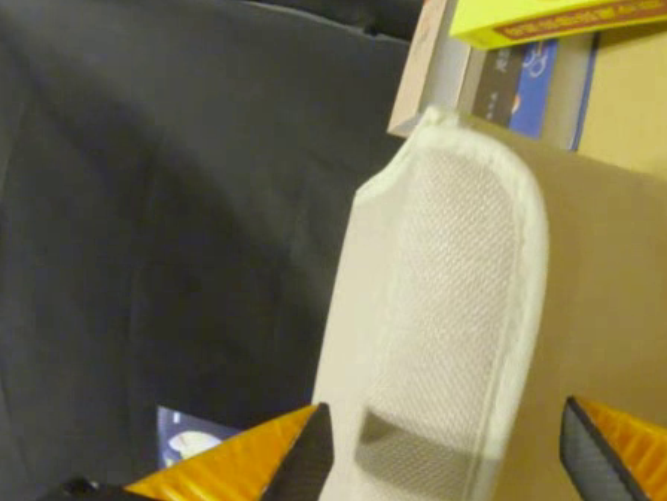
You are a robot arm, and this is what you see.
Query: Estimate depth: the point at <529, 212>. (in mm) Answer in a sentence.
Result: The camera is separated from the point at <529, 212> by 125 mm.
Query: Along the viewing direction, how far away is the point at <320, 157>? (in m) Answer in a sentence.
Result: The estimated depth of the point at <320, 157> from the camera is 1.006 m.
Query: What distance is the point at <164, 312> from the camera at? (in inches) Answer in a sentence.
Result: The z-distance from the camera to the point at <164, 312> is 44.4 in.
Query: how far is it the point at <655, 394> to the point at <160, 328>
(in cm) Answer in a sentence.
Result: The distance of the point at <655, 394> from the point at <160, 328> is about 114.1 cm.
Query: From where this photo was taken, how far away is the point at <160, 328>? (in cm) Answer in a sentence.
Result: The point at <160, 328> appears at a camera distance of 113.4 cm.
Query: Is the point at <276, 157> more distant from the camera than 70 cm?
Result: Yep
